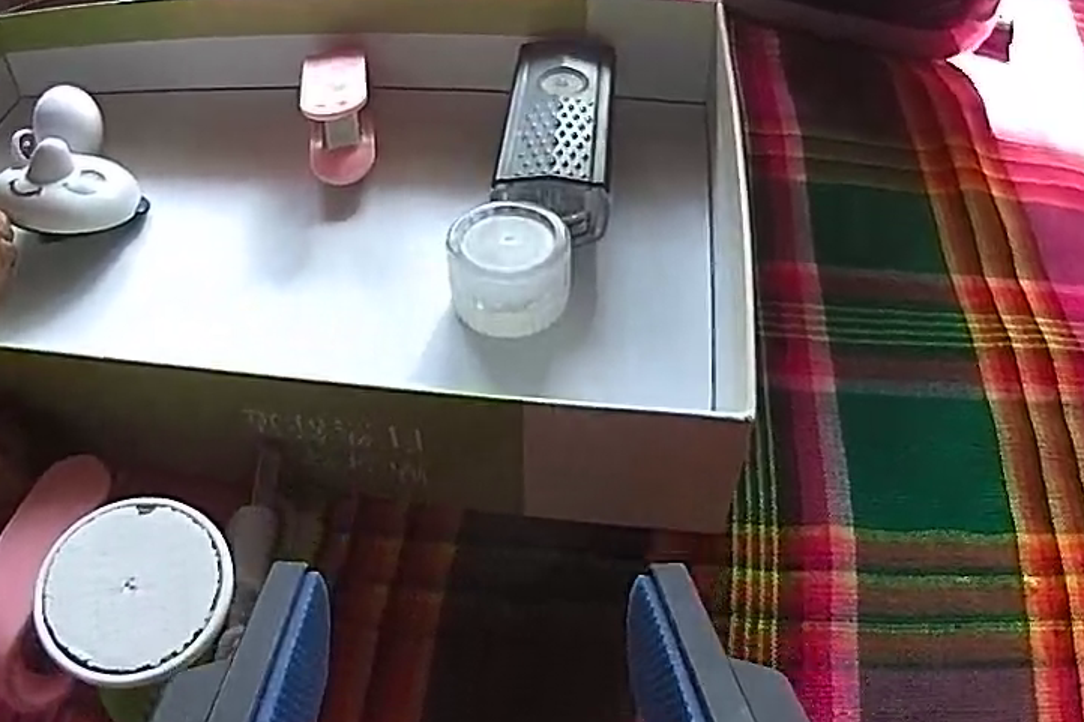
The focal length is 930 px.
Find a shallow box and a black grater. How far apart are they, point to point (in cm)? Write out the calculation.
Shallow box: at (280, 308), depth: about 21.6 cm
Black grater: at (554, 138), depth: about 21.6 cm
Offset in the image plane: about 7.7 cm
Depth offset = 21.6 - 21.6 = 0.0 cm
Total distance = sqrt(offset in the image plane^2 + depth offset^2) = sqrt(7.7^2 + 0.0^2) = 7.7 cm
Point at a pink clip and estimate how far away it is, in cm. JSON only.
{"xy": [329, 78], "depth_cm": 24.0}
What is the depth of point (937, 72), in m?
0.277
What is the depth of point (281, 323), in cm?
21.3
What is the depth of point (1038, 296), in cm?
20.5
